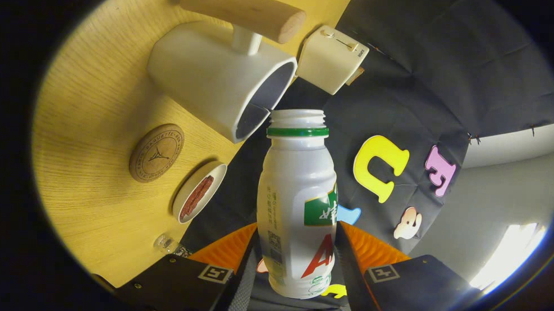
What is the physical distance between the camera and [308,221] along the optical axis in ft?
0.31

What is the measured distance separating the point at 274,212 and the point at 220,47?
4.52 inches

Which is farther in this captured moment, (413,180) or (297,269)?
(413,180)

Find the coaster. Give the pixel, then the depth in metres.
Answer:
(156, 152), 0.186 metres

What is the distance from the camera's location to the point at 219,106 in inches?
3.74

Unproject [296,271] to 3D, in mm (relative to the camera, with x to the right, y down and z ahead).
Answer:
(9, 88, 98)

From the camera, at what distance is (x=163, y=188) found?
254 millimetres

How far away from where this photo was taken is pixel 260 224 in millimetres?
111

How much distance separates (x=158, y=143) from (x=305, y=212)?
18.3 centimetres

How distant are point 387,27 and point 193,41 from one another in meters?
0.92

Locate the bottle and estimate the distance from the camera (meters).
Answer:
(297, 207), 0.093 meters

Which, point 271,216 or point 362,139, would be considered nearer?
point 271,216

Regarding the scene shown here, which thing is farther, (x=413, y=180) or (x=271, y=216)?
(x=413, y=180)

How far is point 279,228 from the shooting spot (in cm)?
9.7

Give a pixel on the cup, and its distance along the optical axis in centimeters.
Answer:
(221, 78), 9.0 centimeters

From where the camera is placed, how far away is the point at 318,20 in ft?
1.15

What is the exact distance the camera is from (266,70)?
0.294 feet

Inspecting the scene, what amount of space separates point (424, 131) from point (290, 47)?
2.884 feet

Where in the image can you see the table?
(101,112)

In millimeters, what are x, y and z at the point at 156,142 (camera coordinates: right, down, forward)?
(-138, -16, 176)

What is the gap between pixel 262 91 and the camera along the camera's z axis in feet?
0.49
